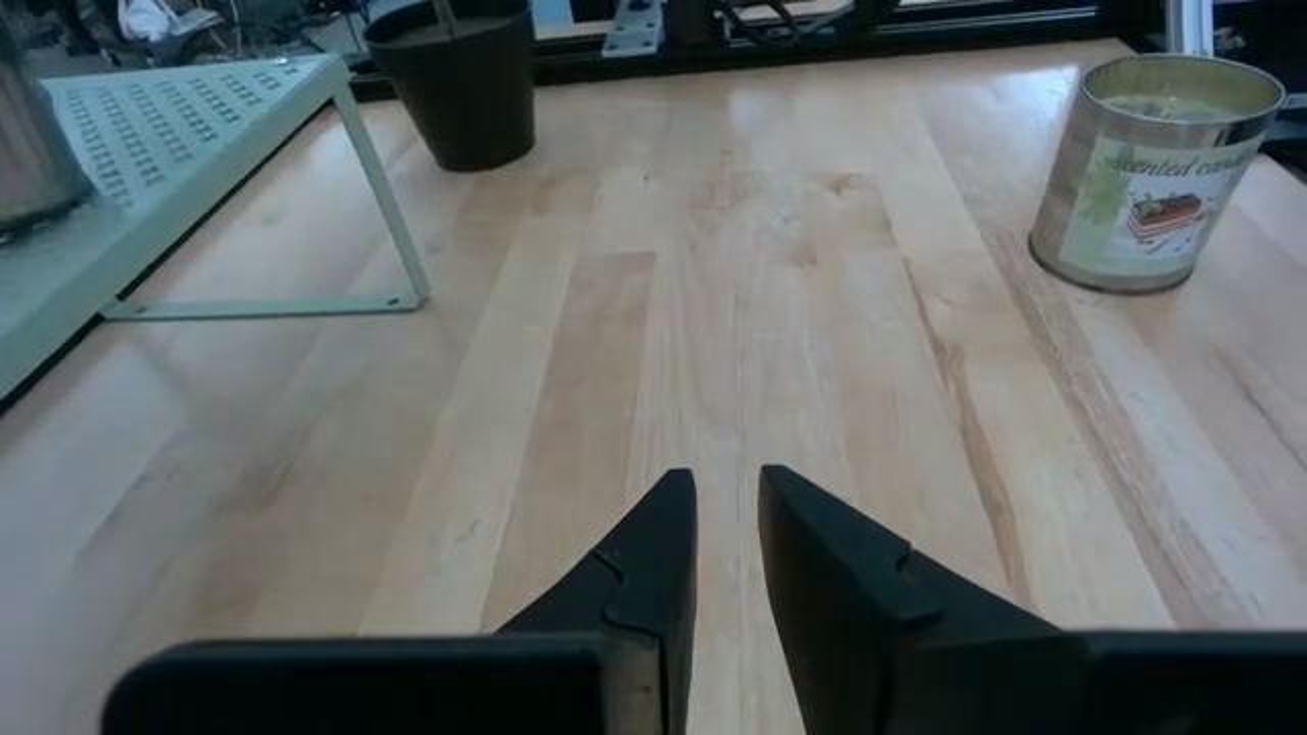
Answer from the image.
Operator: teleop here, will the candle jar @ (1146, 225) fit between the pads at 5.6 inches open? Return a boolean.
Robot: true
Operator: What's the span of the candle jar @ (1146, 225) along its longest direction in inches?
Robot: around 4.6 inches
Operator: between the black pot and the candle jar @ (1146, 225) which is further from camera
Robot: The black pot is farther.
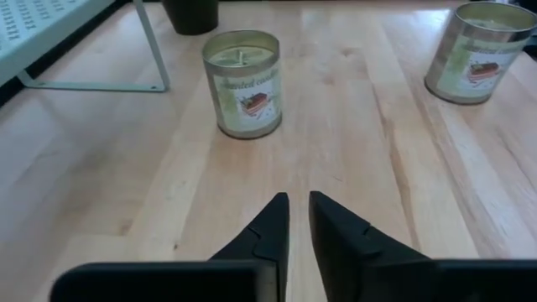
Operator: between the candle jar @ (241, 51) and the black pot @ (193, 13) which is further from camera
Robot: The black pot is farther.
